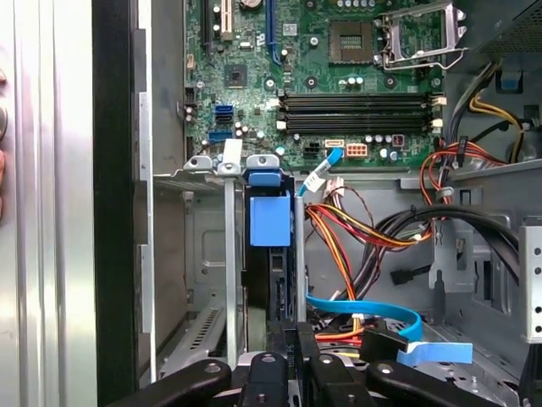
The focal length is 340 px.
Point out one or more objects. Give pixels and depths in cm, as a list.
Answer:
- disk (275, 281): 18.1 cm

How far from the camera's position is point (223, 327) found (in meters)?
0.262

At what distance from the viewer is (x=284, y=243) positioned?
17.7 centimetres

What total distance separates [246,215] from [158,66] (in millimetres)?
153

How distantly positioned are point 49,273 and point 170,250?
158 mm

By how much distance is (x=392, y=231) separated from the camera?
28.0 centimetres

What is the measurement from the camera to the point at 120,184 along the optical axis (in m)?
0.161

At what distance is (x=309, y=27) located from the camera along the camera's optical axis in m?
0.316

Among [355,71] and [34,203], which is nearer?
[355,71]

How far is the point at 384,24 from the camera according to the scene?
312mm

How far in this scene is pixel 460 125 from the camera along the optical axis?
0.325 m

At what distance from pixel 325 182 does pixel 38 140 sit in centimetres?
29.4

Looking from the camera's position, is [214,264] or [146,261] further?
[214,264]

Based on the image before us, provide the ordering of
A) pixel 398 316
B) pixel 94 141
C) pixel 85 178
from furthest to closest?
pixel 85 178, pixel 398 316, pixel 94 141

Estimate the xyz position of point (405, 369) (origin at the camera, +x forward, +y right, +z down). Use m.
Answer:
(0.102, 0.041, 0.049)

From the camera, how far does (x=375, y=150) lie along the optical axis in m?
0.315

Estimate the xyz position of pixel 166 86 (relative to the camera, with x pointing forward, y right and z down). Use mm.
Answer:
(272, -85, -99)

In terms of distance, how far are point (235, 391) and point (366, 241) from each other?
18.5 cm
